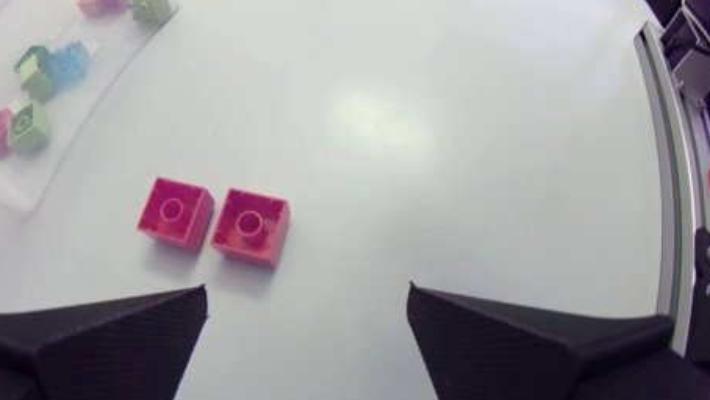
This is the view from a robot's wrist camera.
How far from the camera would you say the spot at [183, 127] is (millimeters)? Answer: It's 211 mm away.
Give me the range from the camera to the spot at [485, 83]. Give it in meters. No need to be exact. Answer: Estimated at 0.25 m.
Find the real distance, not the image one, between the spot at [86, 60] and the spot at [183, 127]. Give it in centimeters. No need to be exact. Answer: It comes to 10 cm.
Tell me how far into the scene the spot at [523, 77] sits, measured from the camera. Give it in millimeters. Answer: The camera is 253 mm from the spot at [523, 77].
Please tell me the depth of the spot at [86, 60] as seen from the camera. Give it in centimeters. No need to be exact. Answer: It's roughly 18 cm from the lens.
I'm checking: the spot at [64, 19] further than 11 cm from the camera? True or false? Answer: true
